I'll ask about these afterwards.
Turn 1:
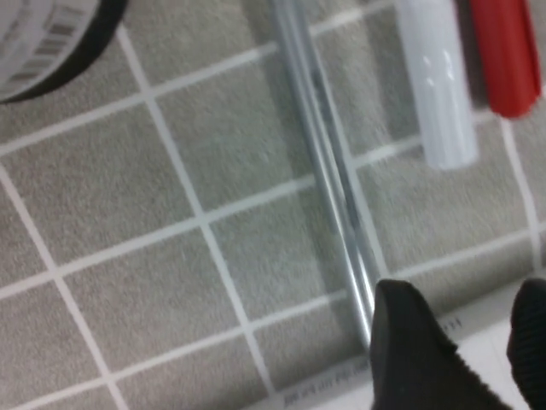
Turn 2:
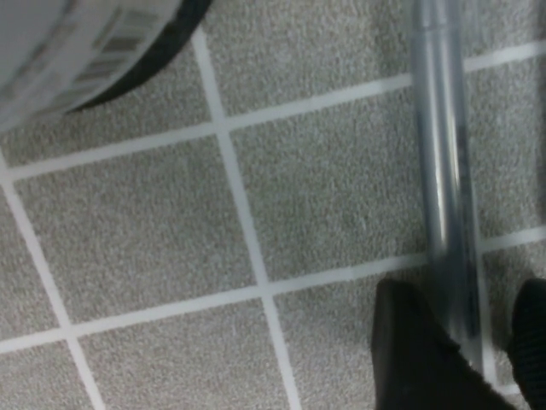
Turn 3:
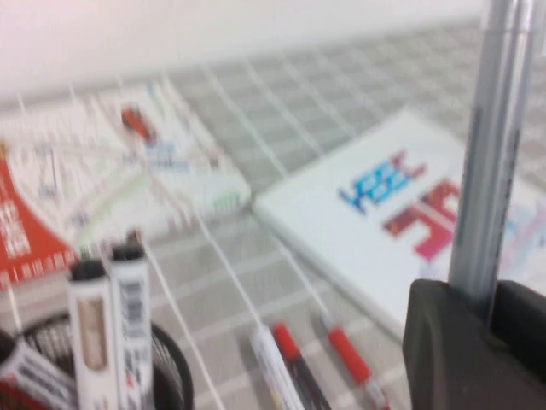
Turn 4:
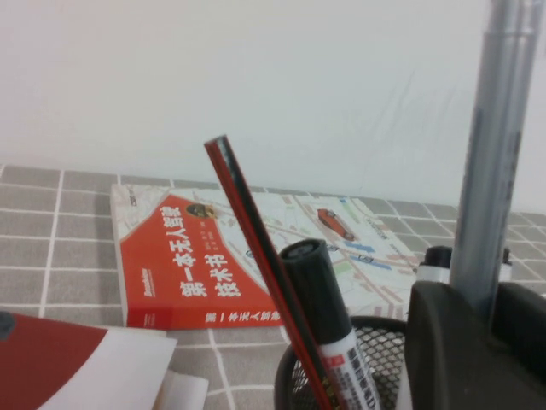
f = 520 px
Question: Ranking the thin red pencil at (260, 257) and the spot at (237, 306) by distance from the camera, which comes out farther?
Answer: the spot at (237, 306)

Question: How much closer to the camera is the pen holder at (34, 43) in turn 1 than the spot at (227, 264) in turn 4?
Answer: 27.9 centimetres

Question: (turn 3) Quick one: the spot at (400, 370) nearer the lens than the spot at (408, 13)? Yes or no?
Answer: yes

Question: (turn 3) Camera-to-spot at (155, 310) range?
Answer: roughly 36.3 centimetres

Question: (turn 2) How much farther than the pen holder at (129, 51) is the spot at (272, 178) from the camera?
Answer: roughly 4.3 centimetres

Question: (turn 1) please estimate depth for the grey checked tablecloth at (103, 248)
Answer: roughly 15.7 centimetres

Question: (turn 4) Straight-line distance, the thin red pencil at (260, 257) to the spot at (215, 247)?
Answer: roughly 23.8 centimetres

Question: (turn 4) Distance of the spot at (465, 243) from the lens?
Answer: roughly 11.1 centimetres

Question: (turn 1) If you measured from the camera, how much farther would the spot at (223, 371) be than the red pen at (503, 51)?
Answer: roughly 3.0 centimetres

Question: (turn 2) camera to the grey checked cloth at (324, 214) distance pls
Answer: roughly 11.3 centimetres

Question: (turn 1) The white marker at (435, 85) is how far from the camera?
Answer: roughly 13.7 centimetres

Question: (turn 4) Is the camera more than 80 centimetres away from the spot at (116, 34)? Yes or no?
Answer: no

